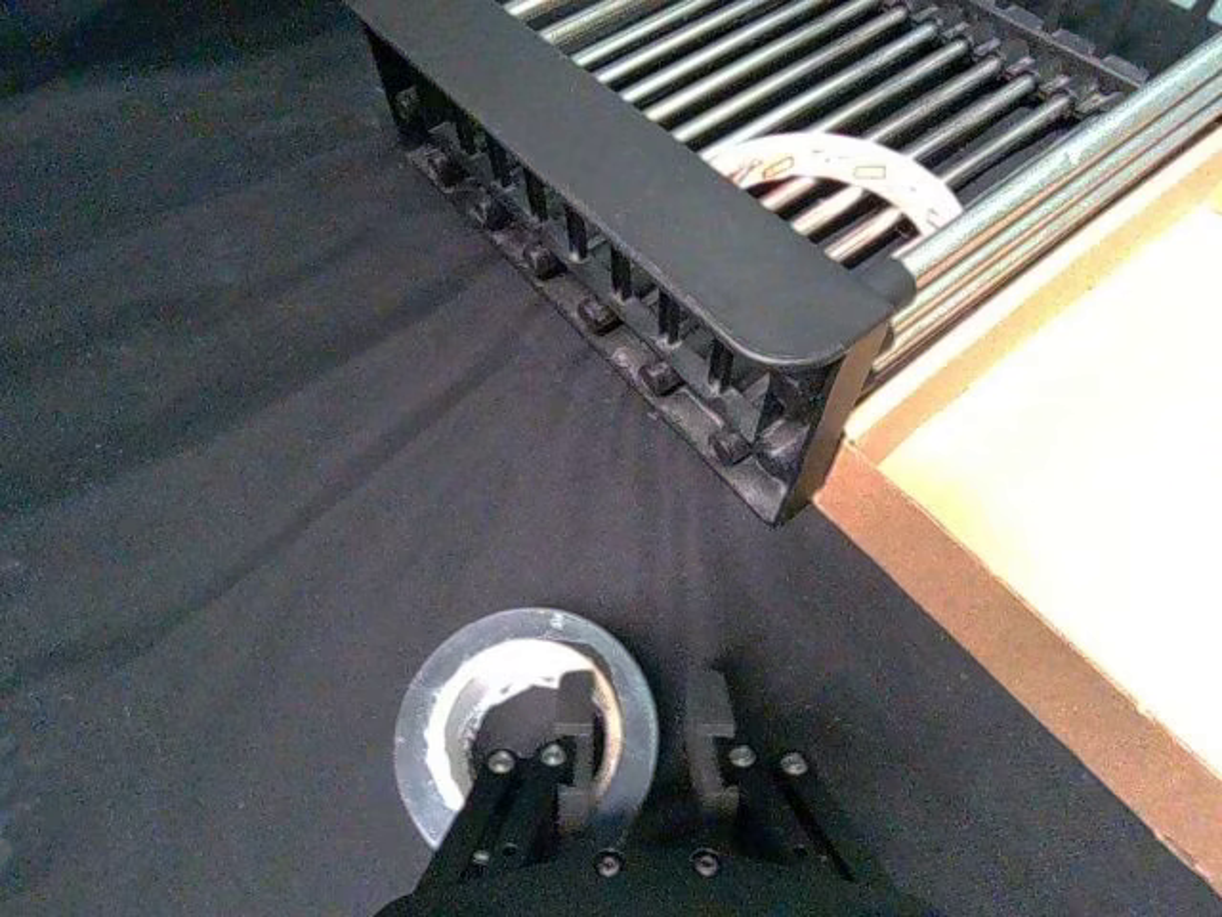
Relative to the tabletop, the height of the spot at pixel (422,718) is 0.8 inches.
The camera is 7.8 inches above the tabletop.
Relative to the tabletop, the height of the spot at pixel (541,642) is 0.7 inches.
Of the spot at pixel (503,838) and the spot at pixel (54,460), the spot at pixel (503,838) is higher.
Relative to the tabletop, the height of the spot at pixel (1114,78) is 0.6 inches.
